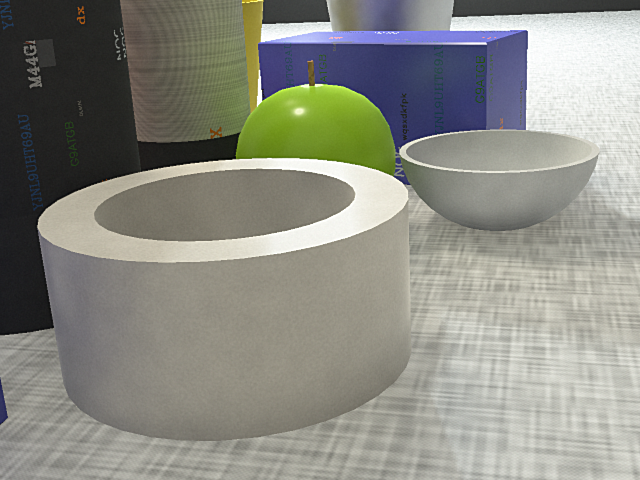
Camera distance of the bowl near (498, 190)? Approximately 33.0 cm.
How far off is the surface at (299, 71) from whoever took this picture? Approximately 45.0 cm.
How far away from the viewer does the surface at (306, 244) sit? Approximately 20.4 cm.
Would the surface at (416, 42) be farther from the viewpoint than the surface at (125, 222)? Yep.
